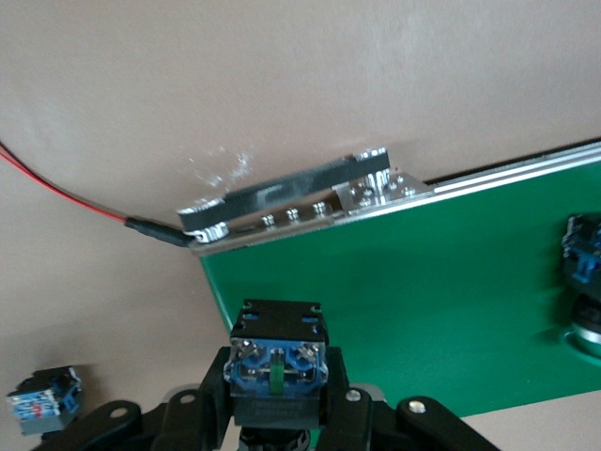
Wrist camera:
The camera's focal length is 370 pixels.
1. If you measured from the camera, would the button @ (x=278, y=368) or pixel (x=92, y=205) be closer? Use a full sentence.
Between the button @ (x=278, y=368) and pixel (x=92, y=205), the lens is nearest to the button @ (x=278, y=368).
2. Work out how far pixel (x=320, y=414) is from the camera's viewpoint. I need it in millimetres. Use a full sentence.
Relative to the camera, pixel (x=320, y=414) sits at a depth of 129 mm.
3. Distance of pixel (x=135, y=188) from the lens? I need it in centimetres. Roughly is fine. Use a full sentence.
The camera sees pixel (x=135, y=188) at a depth of 26 cm.
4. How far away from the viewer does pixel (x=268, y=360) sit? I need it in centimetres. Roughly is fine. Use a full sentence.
Along the camera's viewing axis, pixel (x=268, y=360) is 13 cm out.
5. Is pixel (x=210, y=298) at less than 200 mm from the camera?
No
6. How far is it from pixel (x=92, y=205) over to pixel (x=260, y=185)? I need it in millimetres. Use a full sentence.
Measured point to point, pixel (x=92, y=205) and pixel (x=260, y=185) are 122 mm apart.
